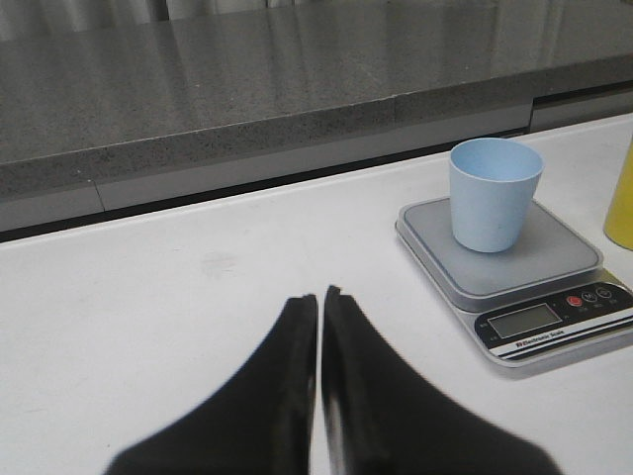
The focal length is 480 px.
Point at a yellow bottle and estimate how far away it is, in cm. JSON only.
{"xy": [618, 225], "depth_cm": 48.9}
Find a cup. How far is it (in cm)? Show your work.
Location: (496, 170)
Endpoints: (497, 139), (497, 251)
Size in the image = 251 − 139 = 112 px
True size ≈ 10.0 cm
Distance = focal length × true size / size in the image = 480 × 10.0 / 112 = 42.9 cm
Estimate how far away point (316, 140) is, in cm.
61.4
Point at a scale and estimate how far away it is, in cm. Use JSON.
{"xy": [537, 301], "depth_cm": 40.8}
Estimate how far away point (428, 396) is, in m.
0.071
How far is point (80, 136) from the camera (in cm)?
56.7
